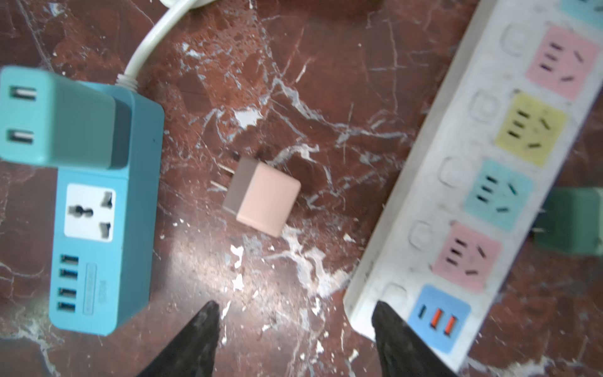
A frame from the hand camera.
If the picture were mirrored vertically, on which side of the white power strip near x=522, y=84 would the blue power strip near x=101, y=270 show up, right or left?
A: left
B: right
A: left
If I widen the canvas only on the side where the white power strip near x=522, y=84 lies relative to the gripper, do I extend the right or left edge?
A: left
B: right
B: right
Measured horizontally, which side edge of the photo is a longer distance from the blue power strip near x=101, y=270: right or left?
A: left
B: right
B: right
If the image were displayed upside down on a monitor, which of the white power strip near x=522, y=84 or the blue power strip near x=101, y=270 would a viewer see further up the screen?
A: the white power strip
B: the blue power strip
B: the blue power strip
